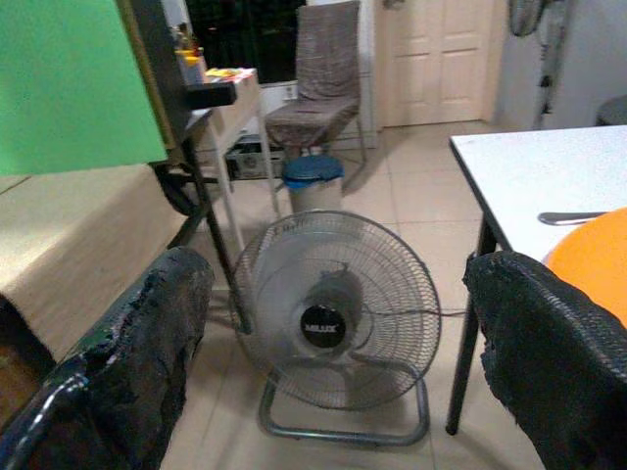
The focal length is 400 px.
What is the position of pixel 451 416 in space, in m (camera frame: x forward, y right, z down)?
(0.865, 0.300, 0.406)

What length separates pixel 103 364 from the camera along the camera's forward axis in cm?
6.0

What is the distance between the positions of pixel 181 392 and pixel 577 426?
7.1 cm

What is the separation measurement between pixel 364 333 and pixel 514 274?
78.5 cm

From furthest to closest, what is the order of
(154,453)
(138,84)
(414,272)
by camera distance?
(414,272)
(138,84)
(154,453)

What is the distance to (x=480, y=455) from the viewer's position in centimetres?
85.3

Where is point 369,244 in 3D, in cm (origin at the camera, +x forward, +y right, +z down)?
(80.7, 11.4, 2.8)

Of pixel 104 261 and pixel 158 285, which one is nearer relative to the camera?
pixel 158 285

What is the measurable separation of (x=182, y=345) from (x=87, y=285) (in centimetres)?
51.2

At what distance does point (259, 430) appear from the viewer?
0.961m

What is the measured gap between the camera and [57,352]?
0.475 meters

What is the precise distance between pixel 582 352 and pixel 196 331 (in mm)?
74

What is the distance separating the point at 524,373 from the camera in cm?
7.6

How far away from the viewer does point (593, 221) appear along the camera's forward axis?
29.9cm

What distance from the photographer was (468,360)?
75.4 cm

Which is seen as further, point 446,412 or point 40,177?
point 446,412

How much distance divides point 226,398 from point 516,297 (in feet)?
3.613

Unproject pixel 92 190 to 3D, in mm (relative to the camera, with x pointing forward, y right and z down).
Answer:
(612, -341, -62)

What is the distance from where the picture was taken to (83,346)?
0.200 ft

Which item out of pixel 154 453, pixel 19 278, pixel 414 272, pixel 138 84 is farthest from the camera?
pixel 414 272

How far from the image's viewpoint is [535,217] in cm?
40.4

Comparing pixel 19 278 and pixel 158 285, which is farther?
pixel 19 278
